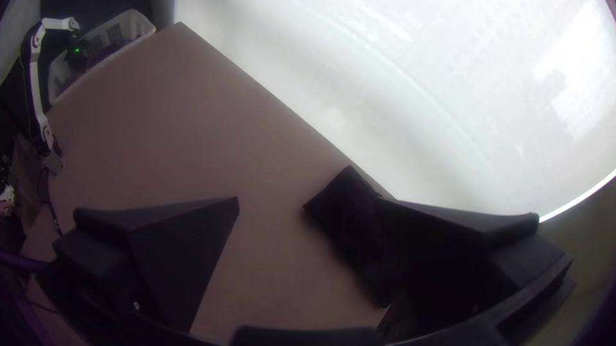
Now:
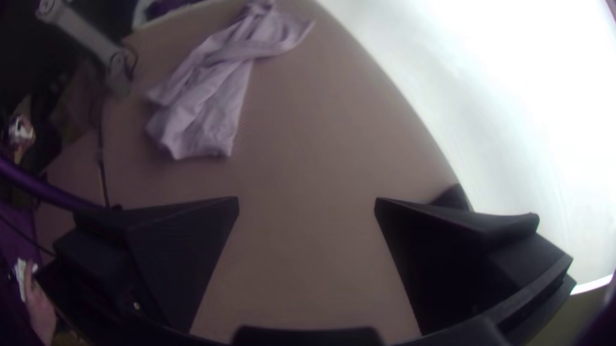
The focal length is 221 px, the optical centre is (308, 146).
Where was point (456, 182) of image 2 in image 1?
[350, 164]
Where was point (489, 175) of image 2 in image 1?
[388, 146]
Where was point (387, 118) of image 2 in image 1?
[267, 128]
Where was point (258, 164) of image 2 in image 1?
[168, 200]
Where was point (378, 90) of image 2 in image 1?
[256, 104]
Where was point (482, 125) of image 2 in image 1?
[365, 105]
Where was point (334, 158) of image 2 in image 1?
[224, 177]
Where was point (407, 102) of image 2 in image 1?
[285, 106]
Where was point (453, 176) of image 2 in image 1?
[347, 160]
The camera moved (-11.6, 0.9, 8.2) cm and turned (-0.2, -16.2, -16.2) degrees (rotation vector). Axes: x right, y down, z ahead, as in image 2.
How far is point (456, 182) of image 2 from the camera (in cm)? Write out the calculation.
Match in image 1: (350, 164)
Lens distortion: too large to triangulate
Depth: about 46.5 cm
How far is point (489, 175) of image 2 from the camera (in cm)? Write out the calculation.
Match in image 1: (388, 146)
Lens distortion: too large to triangulate
Depth: about 47.5 cm
